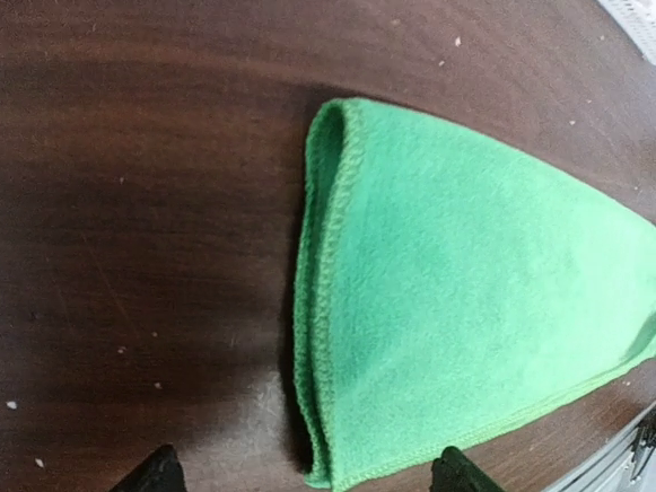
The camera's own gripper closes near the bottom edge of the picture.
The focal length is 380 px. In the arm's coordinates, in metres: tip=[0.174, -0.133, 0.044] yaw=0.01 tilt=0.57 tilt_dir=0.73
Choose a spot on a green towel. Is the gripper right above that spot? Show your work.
Green towel: at (477, 289)
Going straight down, the gripper lands at: (262, 416)
Error right in the image: about 0.097 m
Error up in the image: about 0.042 m
Image right, in the arm's axes = (cos(yaw), sin(yaw)) = (cos(0.01), sin(0.01)) = (1.000, 0.010)
Image up, in the arm's axes = (-sin(yaw), cos(yaw)) = (-0.010, 1.000)
Move = error right * image right + error up * image up = 0.097 * (1.000, 0.010) + 0.042 * (-0.010, 1.000) = (0.097, 0.043) m
New position = tip + move = (0.174, -0.133) + (0.097, 0.043) = (0.271, -0.090) m
Distance to move = sqrt(0.097^2 + 0.043^2) = 0.106 m
Lined up (within 0.02 m)? 0.106 >= 0.02, so no
